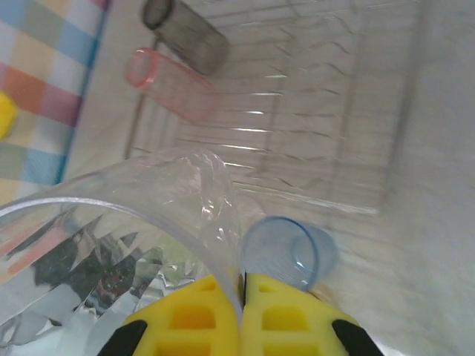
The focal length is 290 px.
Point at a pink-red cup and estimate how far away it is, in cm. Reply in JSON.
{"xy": [167, 85], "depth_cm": 44.9}
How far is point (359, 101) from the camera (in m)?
0.414
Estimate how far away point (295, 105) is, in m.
0.463
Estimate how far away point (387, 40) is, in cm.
40.9
